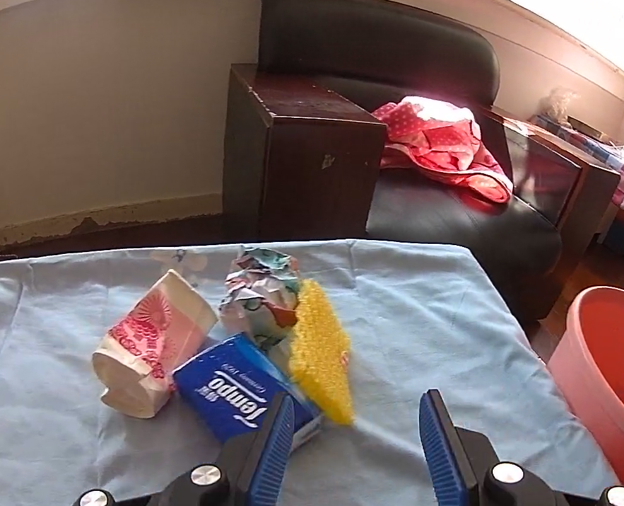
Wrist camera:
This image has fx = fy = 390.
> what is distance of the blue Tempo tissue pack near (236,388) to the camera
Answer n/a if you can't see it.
Maybe 0.20 m.
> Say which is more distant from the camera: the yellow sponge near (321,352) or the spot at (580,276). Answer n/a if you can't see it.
That would be the spot at (580,276).
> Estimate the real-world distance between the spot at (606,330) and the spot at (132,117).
Roughly 1.25 m in a straight line.
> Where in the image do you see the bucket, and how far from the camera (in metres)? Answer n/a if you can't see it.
(614,343), 0.33 m
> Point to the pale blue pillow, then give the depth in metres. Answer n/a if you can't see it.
n/a
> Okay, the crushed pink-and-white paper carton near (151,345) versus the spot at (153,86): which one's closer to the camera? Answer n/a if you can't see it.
The crushed pink-and-white paper carton near (151,345).
